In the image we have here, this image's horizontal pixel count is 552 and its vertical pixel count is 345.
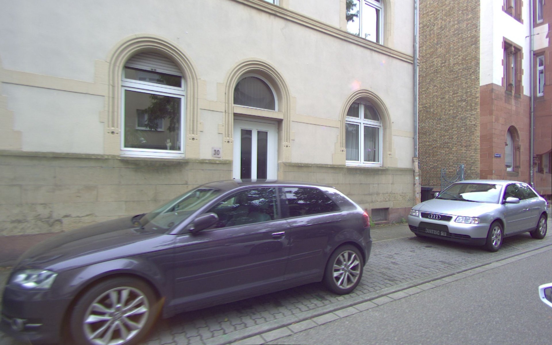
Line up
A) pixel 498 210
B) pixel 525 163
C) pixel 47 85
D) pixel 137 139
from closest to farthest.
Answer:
1. pixel 47 85
2. pixel 137 139
3. pixel 498 210
4. pixel 525 163

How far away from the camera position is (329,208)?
3603 mm

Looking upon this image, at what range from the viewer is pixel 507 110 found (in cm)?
1361

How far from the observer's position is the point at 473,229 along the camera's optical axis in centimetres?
573

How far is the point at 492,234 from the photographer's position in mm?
5965

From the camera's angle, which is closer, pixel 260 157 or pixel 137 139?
pixel 137 139

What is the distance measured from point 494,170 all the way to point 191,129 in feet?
44.8

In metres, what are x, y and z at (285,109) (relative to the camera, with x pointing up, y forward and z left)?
(1.54, 7.00, -0.19)

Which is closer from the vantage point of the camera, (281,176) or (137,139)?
(137,139)

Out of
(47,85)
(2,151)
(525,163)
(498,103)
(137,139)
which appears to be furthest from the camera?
(525,163)

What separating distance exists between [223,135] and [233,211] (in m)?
2.37

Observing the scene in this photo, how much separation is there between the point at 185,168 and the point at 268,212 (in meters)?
2.04

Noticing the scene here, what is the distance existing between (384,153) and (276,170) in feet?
13.0

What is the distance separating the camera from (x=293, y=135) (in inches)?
281

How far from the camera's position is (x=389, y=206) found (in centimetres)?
899

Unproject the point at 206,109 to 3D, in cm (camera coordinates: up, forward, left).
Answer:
(132, 600, 152)

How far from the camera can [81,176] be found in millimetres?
4785

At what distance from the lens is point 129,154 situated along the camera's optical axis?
515 cm

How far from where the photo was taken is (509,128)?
14037mm

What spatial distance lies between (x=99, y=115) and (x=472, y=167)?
14.7 m

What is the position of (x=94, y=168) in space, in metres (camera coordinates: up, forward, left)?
(0.10, 4.89, 3.17)

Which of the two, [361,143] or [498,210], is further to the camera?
[361,143]

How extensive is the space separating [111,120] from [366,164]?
6.57 m
